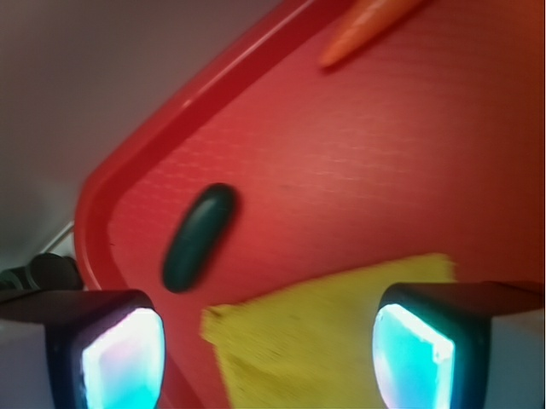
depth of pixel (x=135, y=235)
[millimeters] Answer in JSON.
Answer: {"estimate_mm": 202}
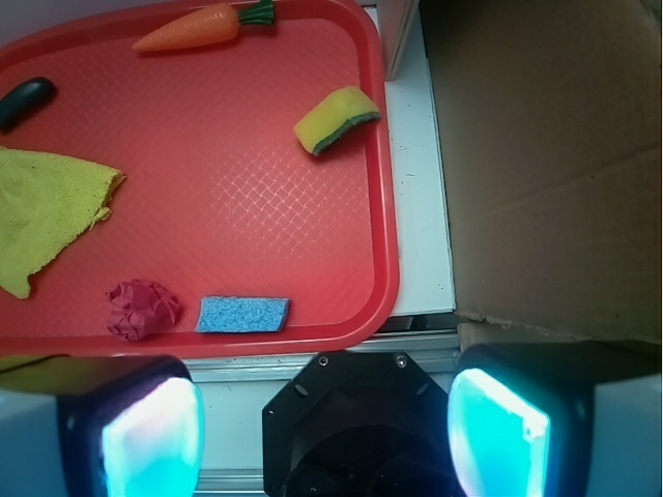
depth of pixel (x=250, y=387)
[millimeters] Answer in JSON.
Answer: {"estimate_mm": 280}
